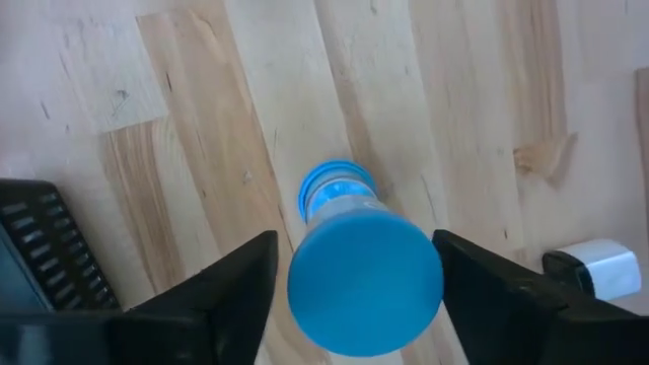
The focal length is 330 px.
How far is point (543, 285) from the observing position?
68 mm

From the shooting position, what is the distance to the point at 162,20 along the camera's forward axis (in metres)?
0.160

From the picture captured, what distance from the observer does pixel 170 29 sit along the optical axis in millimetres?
161

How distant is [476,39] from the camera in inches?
6.78

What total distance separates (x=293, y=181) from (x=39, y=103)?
133mm

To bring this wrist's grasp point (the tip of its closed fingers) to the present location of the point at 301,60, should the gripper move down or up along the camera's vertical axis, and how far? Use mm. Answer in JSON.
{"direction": "up", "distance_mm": 83}

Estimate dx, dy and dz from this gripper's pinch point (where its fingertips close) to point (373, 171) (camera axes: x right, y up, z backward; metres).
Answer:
(0.015, 0.027, -0.072)

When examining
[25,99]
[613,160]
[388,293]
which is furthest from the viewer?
[613,160]

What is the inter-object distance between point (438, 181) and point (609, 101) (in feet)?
0.353

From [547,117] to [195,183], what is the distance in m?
0.199

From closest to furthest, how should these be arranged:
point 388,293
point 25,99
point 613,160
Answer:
1. point 388,293
2. point 25,99
3. point 613,160

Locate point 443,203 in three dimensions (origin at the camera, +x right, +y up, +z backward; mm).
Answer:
(67, -10, -189)

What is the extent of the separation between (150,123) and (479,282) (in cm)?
16.6

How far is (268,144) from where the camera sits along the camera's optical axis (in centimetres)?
17.5

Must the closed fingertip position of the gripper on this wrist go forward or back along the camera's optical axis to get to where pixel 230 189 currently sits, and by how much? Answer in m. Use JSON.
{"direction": "forward", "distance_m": 0.069}

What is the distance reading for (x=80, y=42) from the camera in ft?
0.521

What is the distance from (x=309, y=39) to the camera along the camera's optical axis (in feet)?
0.545

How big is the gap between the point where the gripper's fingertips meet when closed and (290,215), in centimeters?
8.0

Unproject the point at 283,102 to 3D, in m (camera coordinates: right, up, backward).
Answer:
(-0.023, 0.043, -0.171)

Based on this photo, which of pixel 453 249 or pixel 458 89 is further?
pixel 458 89

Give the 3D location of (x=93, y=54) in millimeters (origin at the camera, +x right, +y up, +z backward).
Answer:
(-115, 65, -160)

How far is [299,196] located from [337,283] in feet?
0.306

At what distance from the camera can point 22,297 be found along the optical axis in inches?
5.02

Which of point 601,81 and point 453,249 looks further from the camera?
point 601,81

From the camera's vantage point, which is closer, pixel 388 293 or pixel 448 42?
pixel 388 293

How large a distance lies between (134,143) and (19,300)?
82mm

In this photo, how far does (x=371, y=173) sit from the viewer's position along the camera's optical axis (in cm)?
18.2
